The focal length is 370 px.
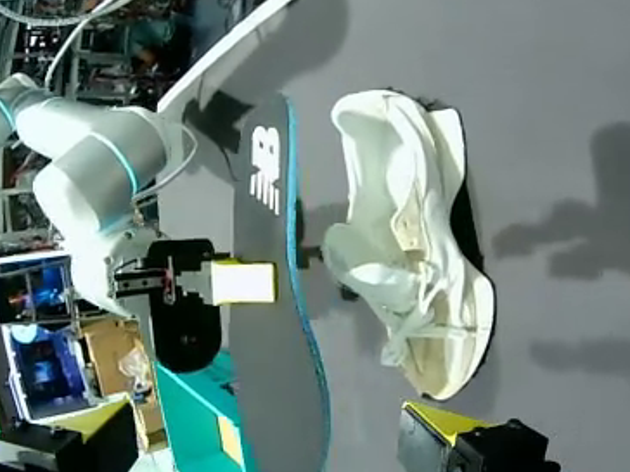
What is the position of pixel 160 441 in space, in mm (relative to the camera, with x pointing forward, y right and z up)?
(2834, -1438, -1926)

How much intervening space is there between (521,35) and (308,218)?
359 millimetres

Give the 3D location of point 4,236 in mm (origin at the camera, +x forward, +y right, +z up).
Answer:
(1601, -1823, 57)

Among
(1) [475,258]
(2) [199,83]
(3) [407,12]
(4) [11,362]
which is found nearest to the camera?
(1) [475,258]

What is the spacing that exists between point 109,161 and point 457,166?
359mm

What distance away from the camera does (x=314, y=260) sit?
505 mm

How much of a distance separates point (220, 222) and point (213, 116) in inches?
8.50

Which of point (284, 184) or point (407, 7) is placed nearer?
point (284, 184)

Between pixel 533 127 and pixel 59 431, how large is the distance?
366 millimetres

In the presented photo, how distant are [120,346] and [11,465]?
3180 millimetres

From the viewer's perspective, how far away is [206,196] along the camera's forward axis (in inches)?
28.73

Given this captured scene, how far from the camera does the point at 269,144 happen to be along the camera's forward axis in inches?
8.59

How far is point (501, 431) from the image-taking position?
0.244ft

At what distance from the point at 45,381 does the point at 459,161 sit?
6.69 m

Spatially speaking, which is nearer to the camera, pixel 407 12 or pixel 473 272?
pixel 473 272

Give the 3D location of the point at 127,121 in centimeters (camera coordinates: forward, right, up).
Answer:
(37.8, -21.6, 14.1)

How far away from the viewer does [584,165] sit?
245mm

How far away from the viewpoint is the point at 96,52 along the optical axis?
1.98 metres

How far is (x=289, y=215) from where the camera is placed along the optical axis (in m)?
0.20

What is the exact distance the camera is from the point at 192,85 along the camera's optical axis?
0.76 meters

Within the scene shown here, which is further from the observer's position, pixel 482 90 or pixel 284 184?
pixel 482 90

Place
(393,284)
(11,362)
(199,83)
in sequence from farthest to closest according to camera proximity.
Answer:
(11,362), (199,83), (393,284)

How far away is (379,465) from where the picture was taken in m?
0.42
